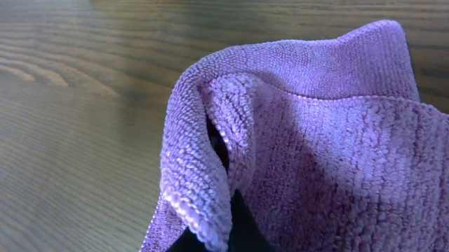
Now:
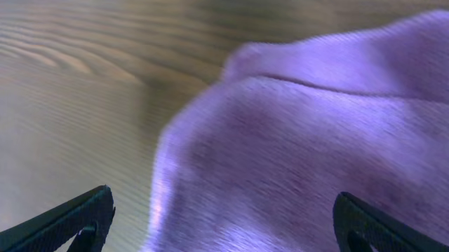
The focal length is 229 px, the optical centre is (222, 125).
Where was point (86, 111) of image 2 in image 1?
[60, 124]
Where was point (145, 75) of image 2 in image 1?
[121, 87]
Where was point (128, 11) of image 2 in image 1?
[109, 27]
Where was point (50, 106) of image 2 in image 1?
[23, 119]
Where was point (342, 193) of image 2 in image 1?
on the gripper
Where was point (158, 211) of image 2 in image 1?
moved
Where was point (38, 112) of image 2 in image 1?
[10, 126]
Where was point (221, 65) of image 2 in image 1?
hidden
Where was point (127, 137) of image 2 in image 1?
[99, 148]
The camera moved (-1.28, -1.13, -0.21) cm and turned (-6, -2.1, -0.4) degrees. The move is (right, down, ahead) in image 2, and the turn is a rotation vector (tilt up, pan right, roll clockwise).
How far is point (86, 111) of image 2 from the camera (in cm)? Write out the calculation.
Match in image 1: (60, 124)
Lens distortion: small
Without the rotation = (60, 124) rotated by (6, 2.1, 0.4) degrees = (71, 99)
Disparity in x = 71 - 86 = -15 px
Pixels from centre = 71 - 222 = -151 px
Depth = (focal length * move right - pixels from centre * move ahead) / disparity = (229 * (-1.28) - (-151) * (-0.21)) / (-15) = (-293.12 - 31.71) / (-15) = -324.83 / (-15) = 21.7 cm
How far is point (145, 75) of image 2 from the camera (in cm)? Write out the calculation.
Match in image 1: (121, 87)
Lens distortion: small
Without the rotation = (121, 87) rotated by (6, 2.1, 0.4) degrees = (129, 62)
Disparity in x = 129 - 145 = -16 px
Pixels from centre = 129 - 222 = -93 px
Depth = (focal length * move right - pixels from centre * move ahead) / disparity = (229 * (-1.28) - (-93) * (-0.21)) / (-16) = (-293.12 - 19.53) / (-16) = -312.65 / (-16) = 19.5 cm
